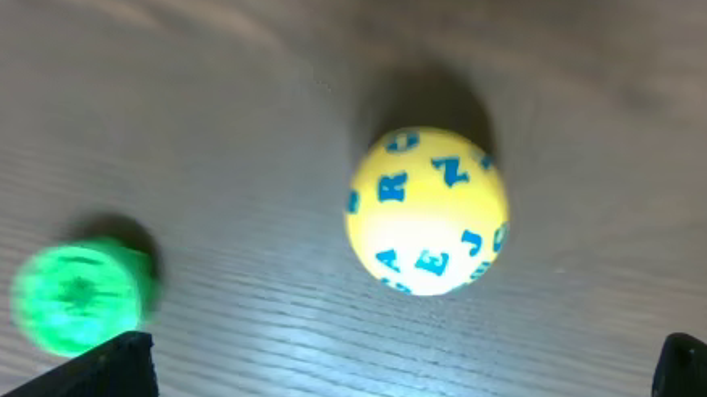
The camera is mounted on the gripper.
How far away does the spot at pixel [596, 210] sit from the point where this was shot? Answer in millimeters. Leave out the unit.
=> 241
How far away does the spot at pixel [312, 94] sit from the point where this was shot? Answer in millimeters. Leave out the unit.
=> 246
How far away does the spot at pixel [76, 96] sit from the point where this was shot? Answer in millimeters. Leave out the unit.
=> 255
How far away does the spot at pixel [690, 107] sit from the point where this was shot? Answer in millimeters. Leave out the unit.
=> 232
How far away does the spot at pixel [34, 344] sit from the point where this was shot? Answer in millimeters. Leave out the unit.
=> 271
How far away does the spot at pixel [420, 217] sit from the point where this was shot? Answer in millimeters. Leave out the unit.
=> 185
